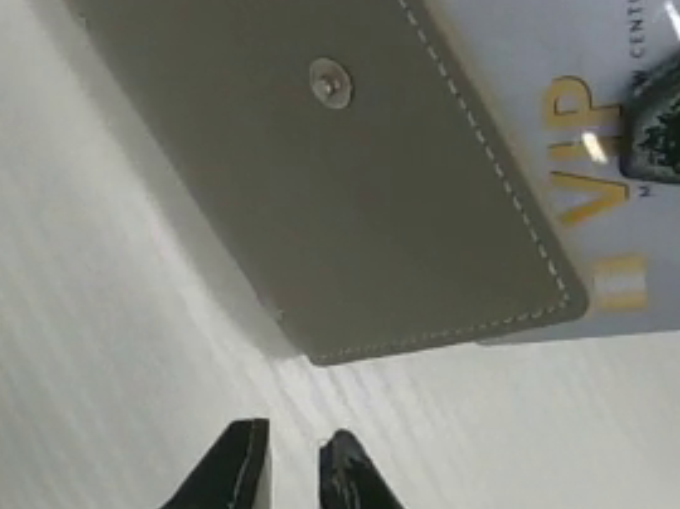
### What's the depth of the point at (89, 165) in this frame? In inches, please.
8.3 inches

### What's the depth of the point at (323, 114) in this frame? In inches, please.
6.7 inches

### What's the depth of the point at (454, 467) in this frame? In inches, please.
9.7 inches

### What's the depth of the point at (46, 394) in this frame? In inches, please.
8.0 inches

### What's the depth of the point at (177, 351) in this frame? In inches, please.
8.5 inches

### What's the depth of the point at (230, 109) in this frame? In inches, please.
7.3 inches

